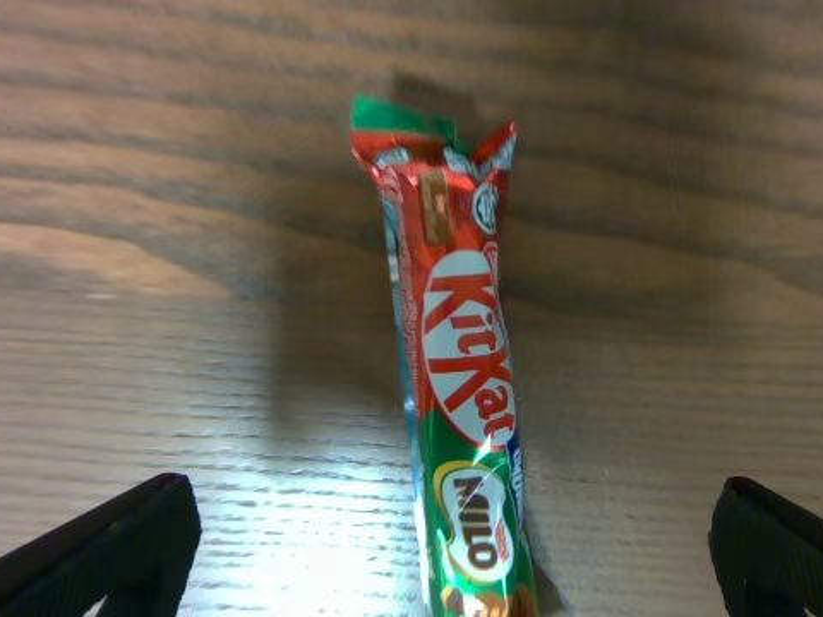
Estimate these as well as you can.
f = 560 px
Please report the up or down distance, in the wrist camera image, between the gripper's pointing line and the KitKat bar. 1.8 inches up
How much more forward travel do the fingers need to be level with the KitKat bar? 1.5 inches
